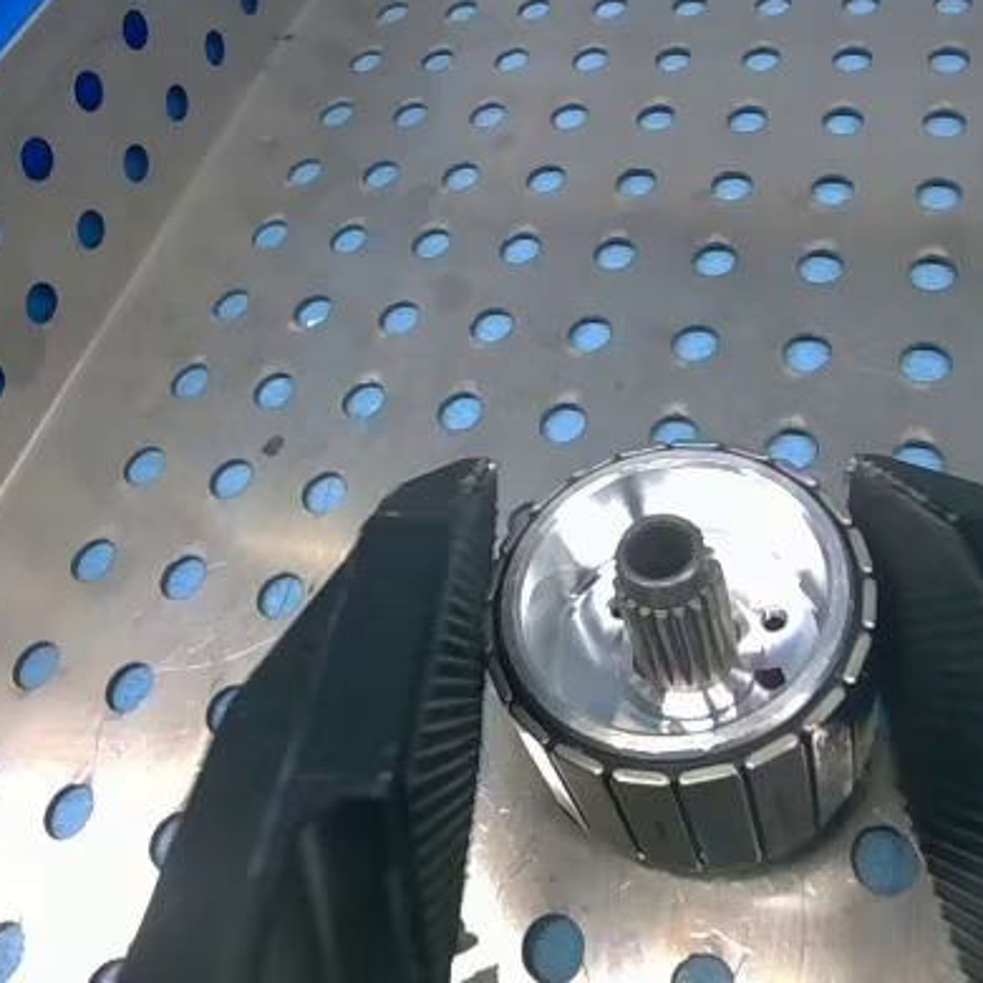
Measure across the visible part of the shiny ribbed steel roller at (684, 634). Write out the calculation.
True span ~ 4.3 cm
Endpoints: (684, 447), (684, 870)
Span in the image = 870 - 447 = 423 px
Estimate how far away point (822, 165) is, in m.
0.173
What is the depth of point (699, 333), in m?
0.158
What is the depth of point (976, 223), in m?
0.160
